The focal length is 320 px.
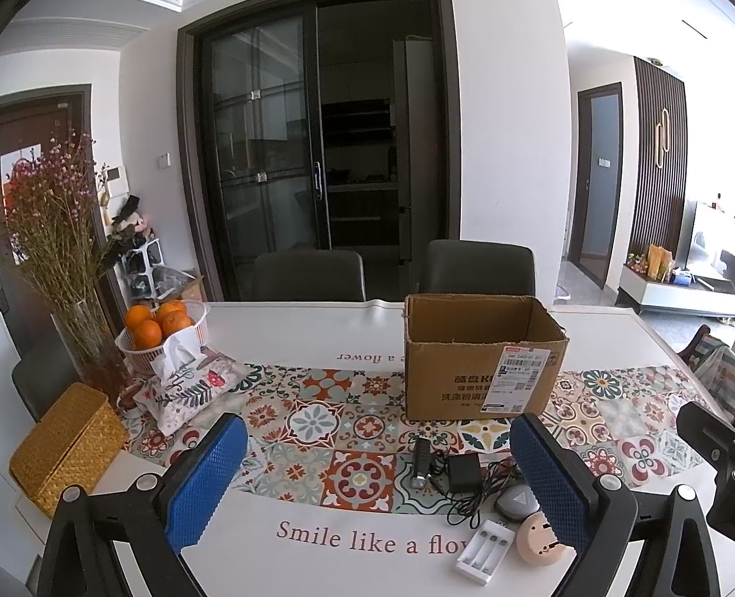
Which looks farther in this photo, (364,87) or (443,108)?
(364,87)

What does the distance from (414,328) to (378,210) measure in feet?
10.202

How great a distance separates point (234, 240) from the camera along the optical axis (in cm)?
189.7

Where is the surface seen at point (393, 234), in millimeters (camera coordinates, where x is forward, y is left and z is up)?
(3583, -291, 735)

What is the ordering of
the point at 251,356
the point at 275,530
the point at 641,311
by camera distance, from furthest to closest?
1. the point at 641,311
2. the point at 251,356
3. the point at 275,530

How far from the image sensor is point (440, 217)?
1696 millimetres

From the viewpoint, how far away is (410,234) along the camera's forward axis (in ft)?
6.124

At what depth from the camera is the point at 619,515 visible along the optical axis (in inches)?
1.71

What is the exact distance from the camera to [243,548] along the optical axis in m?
0.280

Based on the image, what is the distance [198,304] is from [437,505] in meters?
0.739

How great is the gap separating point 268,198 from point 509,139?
135.8cm

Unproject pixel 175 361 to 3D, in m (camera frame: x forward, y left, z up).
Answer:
(0.497, 0.353, -0.107)

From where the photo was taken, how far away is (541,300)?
65.63 inches

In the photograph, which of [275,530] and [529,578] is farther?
[275,530]

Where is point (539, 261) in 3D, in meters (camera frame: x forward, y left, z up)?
(1.569, -0.942, 0.222)

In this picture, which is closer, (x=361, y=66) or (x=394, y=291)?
(x=394, y=291)

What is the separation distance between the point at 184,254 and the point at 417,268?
1.512 m

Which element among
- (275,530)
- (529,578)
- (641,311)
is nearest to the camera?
(529,578)

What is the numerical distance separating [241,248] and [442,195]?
1261mm

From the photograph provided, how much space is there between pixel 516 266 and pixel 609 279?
2404mm

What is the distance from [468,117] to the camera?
130.8 centimetres

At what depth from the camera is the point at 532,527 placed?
25.4 cm

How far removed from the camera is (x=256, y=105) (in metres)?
1.500
